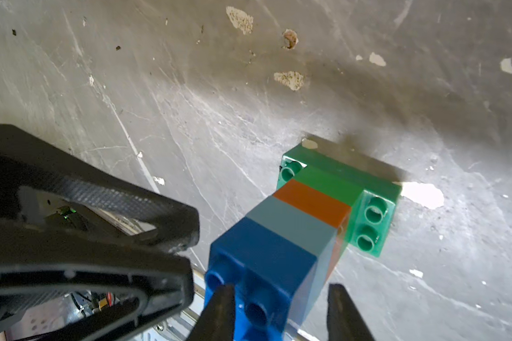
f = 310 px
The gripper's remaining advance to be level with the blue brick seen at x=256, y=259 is 1.3 cm.
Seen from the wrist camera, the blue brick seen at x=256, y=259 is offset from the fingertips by 0.7 cm left.
